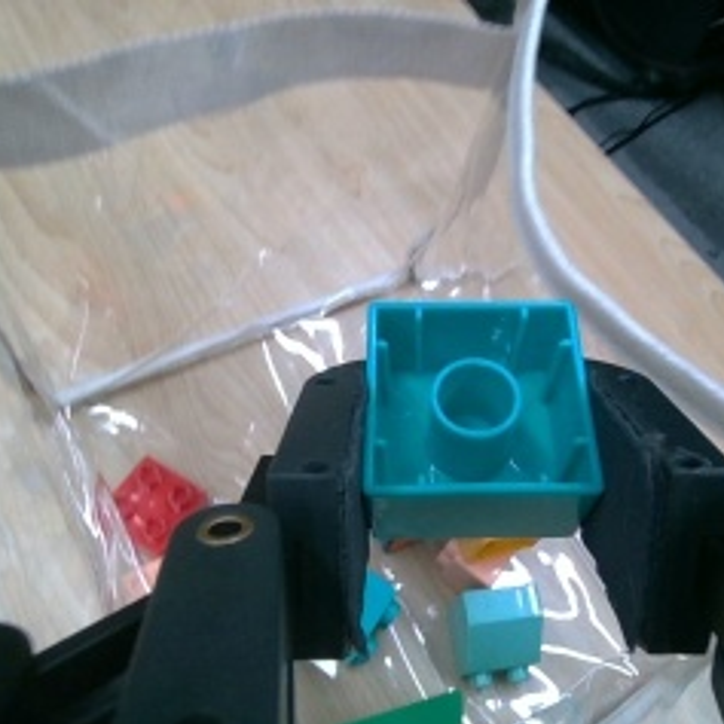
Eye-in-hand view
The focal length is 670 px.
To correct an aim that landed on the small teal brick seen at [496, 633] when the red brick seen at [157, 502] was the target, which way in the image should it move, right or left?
left
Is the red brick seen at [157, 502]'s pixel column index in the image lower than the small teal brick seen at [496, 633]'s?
yes
